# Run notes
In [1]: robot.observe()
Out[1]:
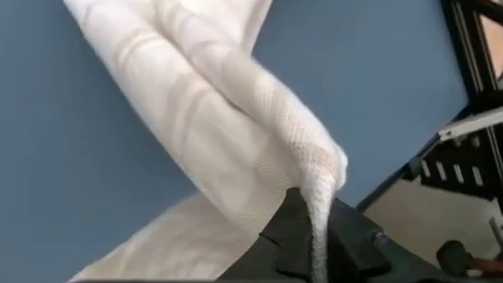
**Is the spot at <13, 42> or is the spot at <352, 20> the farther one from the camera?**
The spot at <352, 20>

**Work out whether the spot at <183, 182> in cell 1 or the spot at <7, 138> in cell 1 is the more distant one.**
The spot at <183, 182> in cell 1

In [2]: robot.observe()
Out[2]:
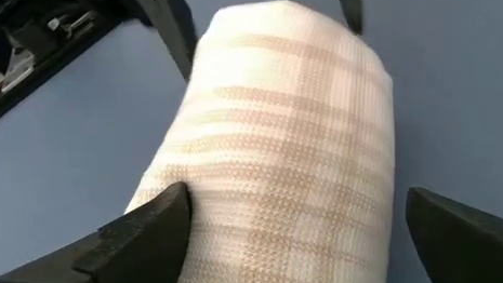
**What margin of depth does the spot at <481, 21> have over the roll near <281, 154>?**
~0.071 meters

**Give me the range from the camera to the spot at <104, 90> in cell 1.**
~0.378 meters

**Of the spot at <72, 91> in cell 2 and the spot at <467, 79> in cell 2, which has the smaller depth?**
The spot at <467, 79> in cell 2

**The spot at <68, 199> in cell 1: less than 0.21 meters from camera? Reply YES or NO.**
NO

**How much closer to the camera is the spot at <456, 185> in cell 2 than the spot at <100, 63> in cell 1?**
0.242 meters

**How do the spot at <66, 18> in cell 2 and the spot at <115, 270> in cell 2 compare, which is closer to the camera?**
The spot at <115, 270> in cell 2

